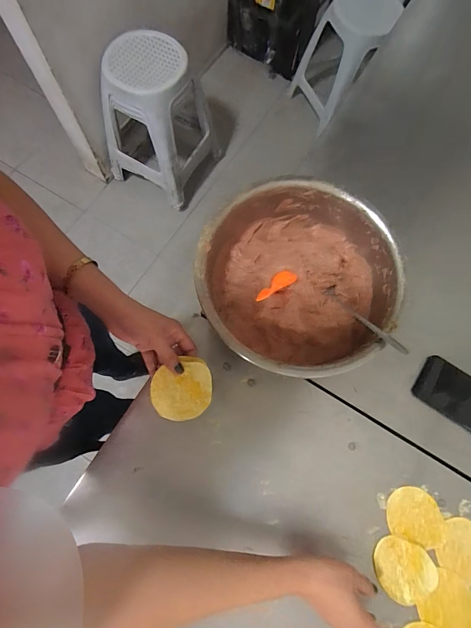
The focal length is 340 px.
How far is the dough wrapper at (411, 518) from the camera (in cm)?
48.6
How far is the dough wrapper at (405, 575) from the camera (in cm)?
46.5
